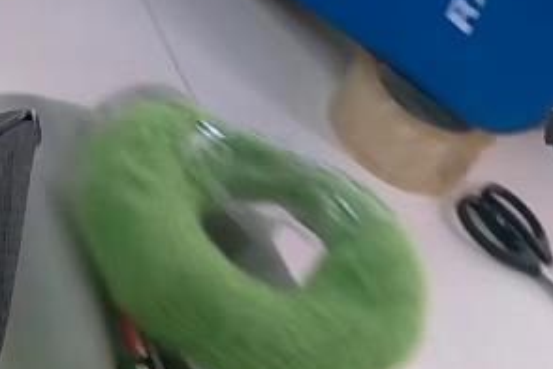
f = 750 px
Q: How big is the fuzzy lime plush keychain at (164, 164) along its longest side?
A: 3.1 in.
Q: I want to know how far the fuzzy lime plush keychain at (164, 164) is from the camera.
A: 6.3 in.
